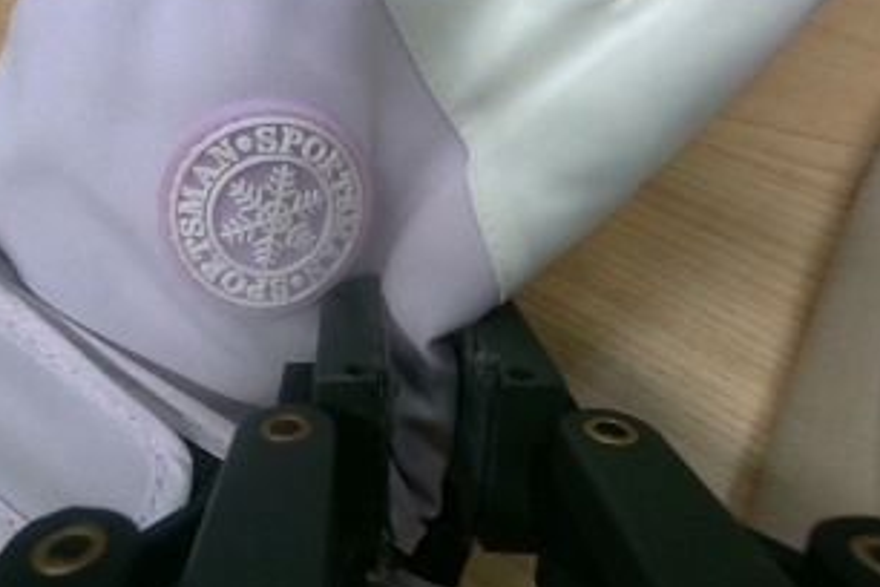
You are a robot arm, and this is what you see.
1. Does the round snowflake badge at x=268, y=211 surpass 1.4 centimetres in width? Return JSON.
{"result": true}
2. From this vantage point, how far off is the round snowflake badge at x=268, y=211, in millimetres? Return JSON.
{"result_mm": 87}
